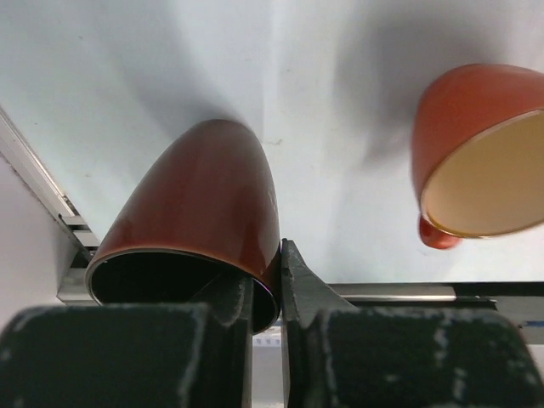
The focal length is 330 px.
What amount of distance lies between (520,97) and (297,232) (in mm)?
152

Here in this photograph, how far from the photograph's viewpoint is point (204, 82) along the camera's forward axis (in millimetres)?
148

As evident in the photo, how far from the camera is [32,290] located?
0.283 m

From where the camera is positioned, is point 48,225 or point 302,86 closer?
point 302,86

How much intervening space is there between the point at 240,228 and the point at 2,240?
0.241 meters

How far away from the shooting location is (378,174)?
0.622 ft

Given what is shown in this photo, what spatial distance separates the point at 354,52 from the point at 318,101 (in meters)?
0.026

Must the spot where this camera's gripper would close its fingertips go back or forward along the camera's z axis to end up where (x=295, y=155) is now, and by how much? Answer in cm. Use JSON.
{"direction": "forward", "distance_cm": 3.0}

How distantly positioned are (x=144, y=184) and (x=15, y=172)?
0.656ft

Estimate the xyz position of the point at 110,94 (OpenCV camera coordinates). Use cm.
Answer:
(-7.6, -5.2, 15.3)

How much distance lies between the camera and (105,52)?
138 millimetres

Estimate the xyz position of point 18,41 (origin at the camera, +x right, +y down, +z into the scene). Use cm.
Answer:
(-10.5, -6.8, 13.5)

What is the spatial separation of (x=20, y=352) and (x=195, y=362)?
18 millimetres

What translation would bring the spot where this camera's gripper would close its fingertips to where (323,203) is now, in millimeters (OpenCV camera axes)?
(32, -20, 60)

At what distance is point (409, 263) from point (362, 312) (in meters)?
0.253

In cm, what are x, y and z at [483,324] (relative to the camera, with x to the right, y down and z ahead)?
(2.1, 1.2, 3.3)

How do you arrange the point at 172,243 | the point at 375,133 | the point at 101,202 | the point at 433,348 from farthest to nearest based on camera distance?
1. the point at 101,202
2. the point at 375,133
3. the point at 172,243
4. the point at 433,348

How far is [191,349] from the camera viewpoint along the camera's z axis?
0.041 metres

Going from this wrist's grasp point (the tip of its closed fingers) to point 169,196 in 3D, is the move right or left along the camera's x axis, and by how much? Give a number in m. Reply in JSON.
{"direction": "left", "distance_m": 0.034}

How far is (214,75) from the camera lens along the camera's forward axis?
145mm

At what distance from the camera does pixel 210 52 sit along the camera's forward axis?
13.7 cm

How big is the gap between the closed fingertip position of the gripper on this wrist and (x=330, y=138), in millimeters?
64

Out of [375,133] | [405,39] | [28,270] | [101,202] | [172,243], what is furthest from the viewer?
[28,270]

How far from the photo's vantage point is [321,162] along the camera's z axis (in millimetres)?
183

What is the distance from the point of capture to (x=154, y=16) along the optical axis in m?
0.127

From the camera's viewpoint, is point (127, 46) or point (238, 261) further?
point (127, 46)

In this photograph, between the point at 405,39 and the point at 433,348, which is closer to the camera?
the point at 433,348
